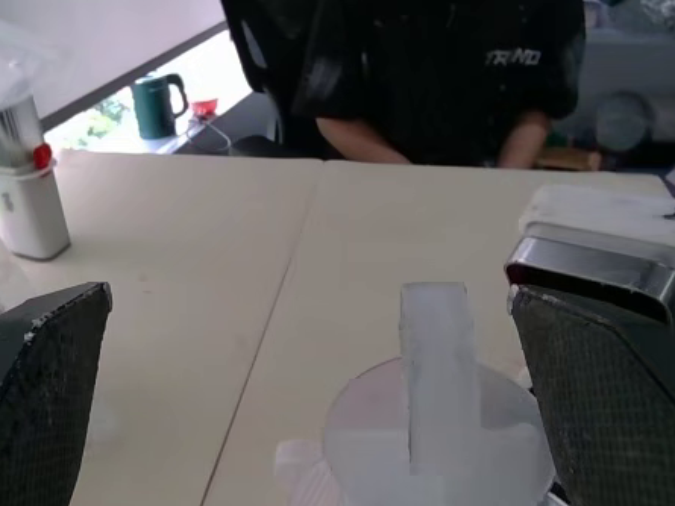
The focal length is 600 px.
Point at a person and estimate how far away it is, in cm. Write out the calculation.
Position in the image: (449, 29)
Opposite edges: (313, 23), (584, 34)
Span in the image = sqrt((584 - 313)^2 + (34 - 23)^2) = 271 px
Real span: about 47.1 cm
Depth = focal length * real span / span in the image = 600 * 47.1 / 271 = 104.3 cm
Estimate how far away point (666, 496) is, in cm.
6.5
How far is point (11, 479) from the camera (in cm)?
6.5
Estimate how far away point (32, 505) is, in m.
0.070
